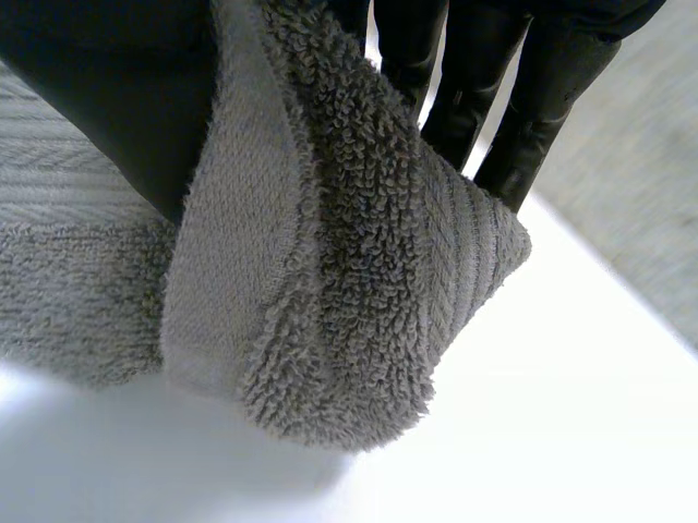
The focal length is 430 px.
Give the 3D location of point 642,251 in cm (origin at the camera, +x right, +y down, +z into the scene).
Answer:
(38.6, -0.9, 55.2)

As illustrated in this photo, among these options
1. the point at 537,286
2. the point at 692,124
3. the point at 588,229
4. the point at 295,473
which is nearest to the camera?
the point at 295,473

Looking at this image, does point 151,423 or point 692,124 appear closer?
point 151,423

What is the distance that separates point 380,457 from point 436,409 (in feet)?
0.169

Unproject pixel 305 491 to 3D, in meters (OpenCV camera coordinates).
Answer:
(-0.015, 0.088, 0.161)

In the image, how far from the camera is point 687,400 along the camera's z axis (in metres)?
0.442

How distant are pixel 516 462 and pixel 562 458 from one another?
4.5cm

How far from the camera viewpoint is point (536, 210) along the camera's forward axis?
0.586 m

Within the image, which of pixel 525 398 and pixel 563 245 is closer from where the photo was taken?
pixel 525 398

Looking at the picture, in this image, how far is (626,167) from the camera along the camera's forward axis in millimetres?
537

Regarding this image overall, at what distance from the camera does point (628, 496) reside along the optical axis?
10.65 inches

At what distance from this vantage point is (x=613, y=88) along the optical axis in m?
0.522

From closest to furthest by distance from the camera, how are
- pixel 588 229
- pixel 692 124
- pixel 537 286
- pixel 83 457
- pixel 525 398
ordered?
pixel 83 457
pixel 525 398
pixel 537 286
pixel 692 124
pixel 588 229

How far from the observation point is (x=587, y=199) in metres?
0.571

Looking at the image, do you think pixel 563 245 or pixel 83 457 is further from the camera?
pixel 563 245

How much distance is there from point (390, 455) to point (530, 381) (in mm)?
146

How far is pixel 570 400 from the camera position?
1.008ft

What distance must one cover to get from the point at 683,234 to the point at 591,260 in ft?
0.343

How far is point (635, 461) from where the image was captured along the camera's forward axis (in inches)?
11.83

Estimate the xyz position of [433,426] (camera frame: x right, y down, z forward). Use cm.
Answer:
(4.5, 8.7, 22.0)

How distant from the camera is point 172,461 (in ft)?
0.470
